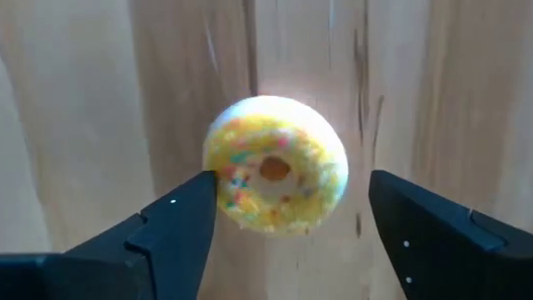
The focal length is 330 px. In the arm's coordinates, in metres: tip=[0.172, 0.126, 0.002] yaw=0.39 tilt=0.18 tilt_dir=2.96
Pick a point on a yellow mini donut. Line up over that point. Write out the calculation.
Yellow mini donut: pixel (276, 177)
Spot straight below the gripper: (298, 182)
Offset right in the picture ≈ -0.007 m
Offset up in the picture ≈ 0.001 m
Picture right, in the arm's axes = (cos(yaw), sin(yaw)) = (cos(0.39), sin(0.39)) = (0.925, 0.380)
Picture up, in the arm's axes = (-sin(yaw), cos(yaw)) = (-0.380, 0.925)
Move = offset right * picture right + offset up * picture up = -0.007 * (0.925, 0.380) + 0.001 * (-0.380, 0.925) = (-0.007, -0.002) m
Target = tip + move = (0.172, 0.126) + (-0.007, -0.002) = (0.165, 0.124) m
Length of the move = sqrt((-0.007)^2 + (-0.002)^2) = 0.007 m
Lined up before moving (within 0.02 m)? 0.007 < 0.02, so yes
